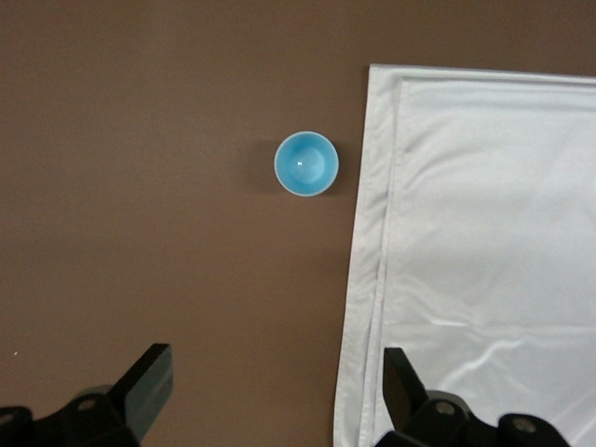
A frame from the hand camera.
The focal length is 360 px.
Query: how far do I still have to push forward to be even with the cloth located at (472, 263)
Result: About 36.4 centimeters.
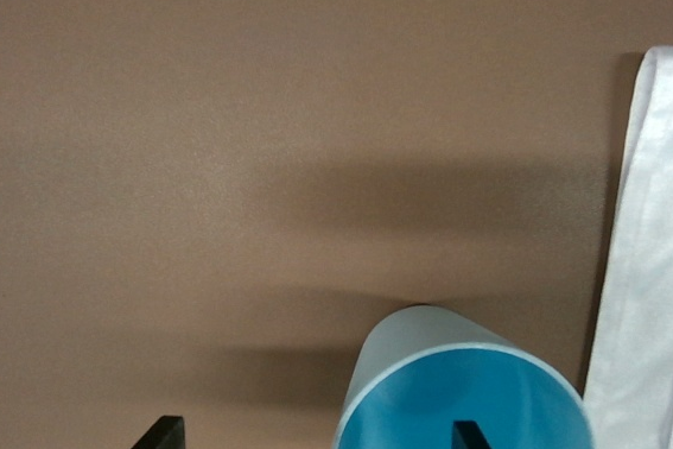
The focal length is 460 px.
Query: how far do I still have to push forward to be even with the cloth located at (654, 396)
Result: About 4.7 centimeters.
